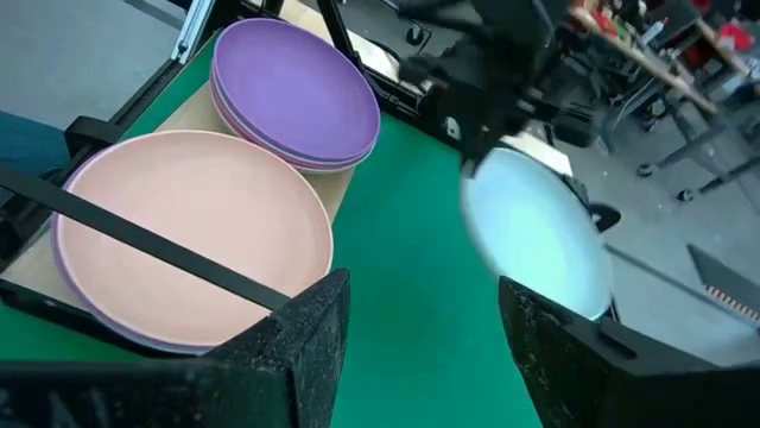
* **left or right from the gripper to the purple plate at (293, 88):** Left.
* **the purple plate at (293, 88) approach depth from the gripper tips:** 36.2 centimeters.
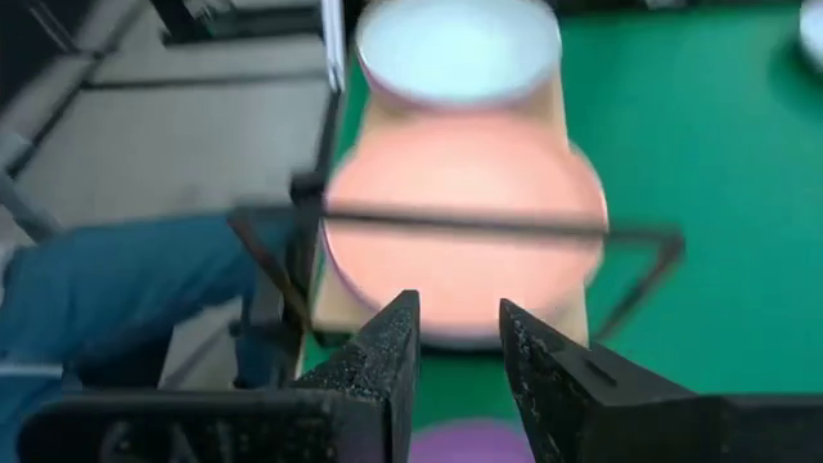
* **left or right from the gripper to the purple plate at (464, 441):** Right.
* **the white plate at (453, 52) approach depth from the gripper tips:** 34.3 centimeters.
